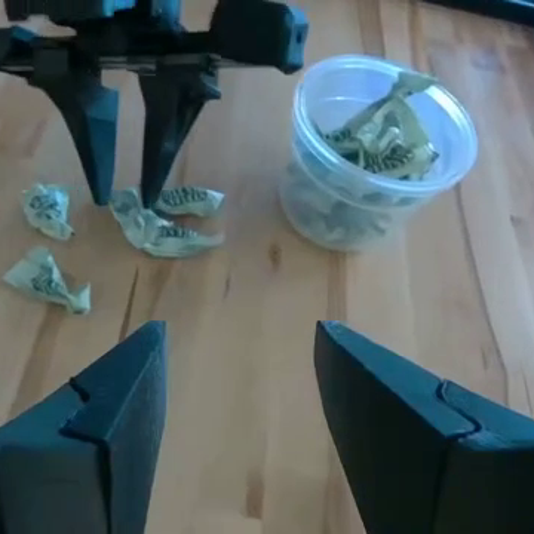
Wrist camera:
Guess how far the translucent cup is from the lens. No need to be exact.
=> 27 cm
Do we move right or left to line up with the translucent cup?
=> right
